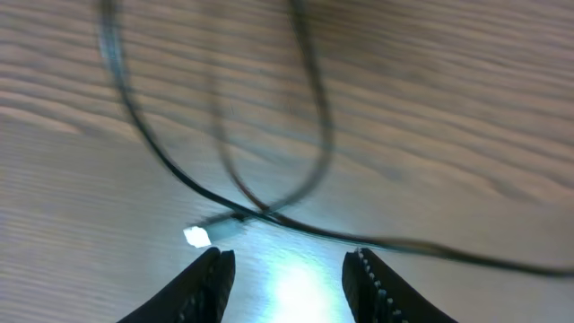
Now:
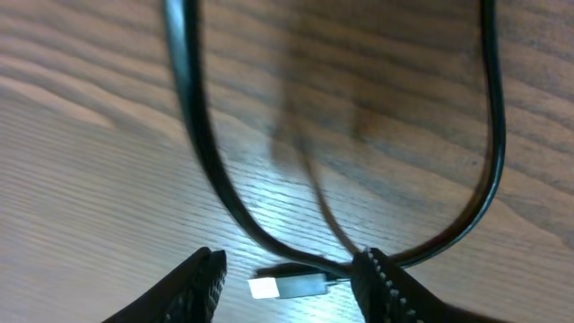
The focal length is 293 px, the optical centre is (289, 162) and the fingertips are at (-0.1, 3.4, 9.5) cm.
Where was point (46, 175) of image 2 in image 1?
[28, 175]
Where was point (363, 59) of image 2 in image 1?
[246, 75]
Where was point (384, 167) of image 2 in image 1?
[265, 140]
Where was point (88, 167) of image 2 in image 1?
[62, 165]
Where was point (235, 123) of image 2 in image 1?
[165, 120]
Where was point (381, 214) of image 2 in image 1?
[267, 171]
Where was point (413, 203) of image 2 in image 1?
[285, 160]
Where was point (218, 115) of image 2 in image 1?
[151, 116]
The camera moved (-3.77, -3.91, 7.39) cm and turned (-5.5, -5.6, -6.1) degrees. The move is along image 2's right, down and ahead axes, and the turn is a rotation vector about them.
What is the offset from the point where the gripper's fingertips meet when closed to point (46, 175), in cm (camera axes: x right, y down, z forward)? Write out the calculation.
Match in image 1: (28, 175)
Lens distortion: small
Corrected for the turn = (28, 175) rotated by (5.5, 5.6, 6.1) degrees = (76, 123)
Shift in y = 123 - 175 = -52 px
Pixels from centre = 123 - 162 = -39 px
Depth = (focal length × move down - pixels from centre × move ahead) / shift = (293 × (-3.91) - (-39) × 7.39) / (-52) = (-1145.63 - (-288.21)) / (-52) = -857.42 / (-52) = 16.5 cm
Right of the camera ≈ -13.9 cm
Down from the camera ≈ 0.8 cm
Offset = (right, down, depth) - fingertips = (-13.9, 0.8, 16.5) - (-0.1, 3.4, 9.5) = (-13.8, -2.6, 7.0) cm
Between the fingers? no
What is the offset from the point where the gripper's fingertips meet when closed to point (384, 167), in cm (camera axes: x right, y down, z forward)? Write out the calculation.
Match in image 1: (265, 140)
Lens distortion: small
Corrected for the turn = (265, 140) rotated by (5.5, 5.6, 6.1) degrees = (298, 111)
Shift in x = 298 - 384 = -86 px
Pixels from centre = 298 - 289 = 9 px
Depth = (focal length × move right - pixels from centre × move ahead) / shift = (293 × (-3.77) - 9 × 7.39) / (-86) = (-1104.61 - 66.51) / (-86) = -1171.12 / (-86) = 13.6 cm
Right of the camera = (x - centre x) × depth / focal length = (384 - 289) × 13.6 / 293 = 4.4 cm
Down from the camera = (y - centre y) × depth / focal length = (167 - 162) × 13.6 / 293 = 0.2 cm
Offset = (right, down, depth) - fingertips = (4.4, 0.2, 13.6) - (-0.1, 3.4, 9.5) = (4.5, -3.2, 4.1) cm
Between the fingers? no
